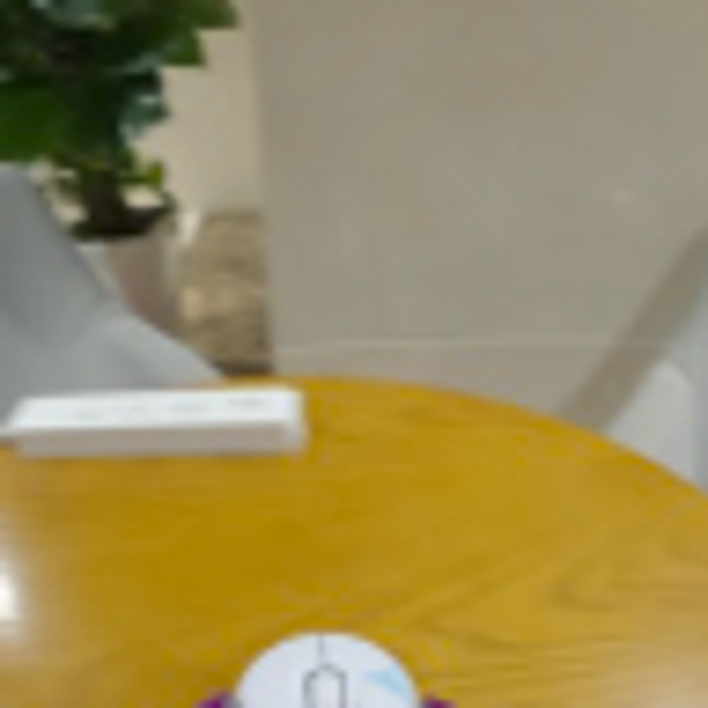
[request] how far away is point [165, 372] from the camera in this shot
[reply] 83.8 centimetres
[request] What's the z-distance of point [114, 47] from the camera?
[reply] 115.8 centimetres
[request] Looking at this photo, what's the depth of point [84, 158]?
[reply] 117.2 centimetres
[request] Need to know the nearer one: point [350, 578] or point [460, 247].
[reply] Point [350, 578]
[request] In this picture, how far from the camera is point [357, 261]?
[reply] 93.6 centimetres
[request] the depth at point [40, 224]?
[reply] 99.2 centimetres
[request] In the actual world, point [350, 578] is how far from point [40, 224]?
[reply] 88.8 centimetres
[request] Find the real distance, not the image one, between point [114, 47] and point [165, 372].
[reply] 77.7 centimetres
